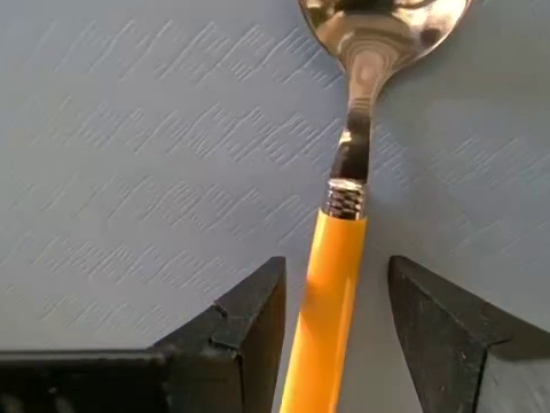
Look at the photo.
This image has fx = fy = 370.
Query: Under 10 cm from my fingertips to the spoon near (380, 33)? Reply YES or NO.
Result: YES
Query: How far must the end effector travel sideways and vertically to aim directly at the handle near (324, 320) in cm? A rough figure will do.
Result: 1 left; 1 down
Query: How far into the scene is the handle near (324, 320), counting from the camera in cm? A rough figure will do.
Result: 10
